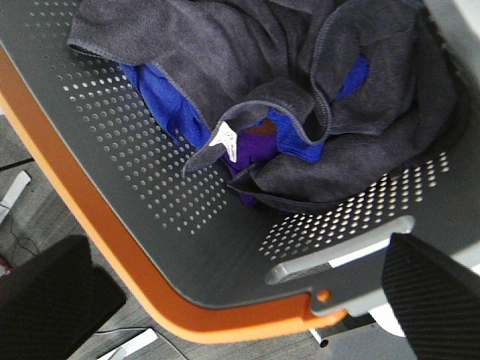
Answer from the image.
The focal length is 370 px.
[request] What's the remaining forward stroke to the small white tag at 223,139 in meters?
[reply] 0.173
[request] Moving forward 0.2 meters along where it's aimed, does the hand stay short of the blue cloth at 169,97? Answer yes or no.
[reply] yes
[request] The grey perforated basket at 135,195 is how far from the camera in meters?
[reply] 0.317
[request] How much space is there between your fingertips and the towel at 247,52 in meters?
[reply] 0.232
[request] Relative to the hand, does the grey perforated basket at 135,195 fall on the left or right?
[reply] left
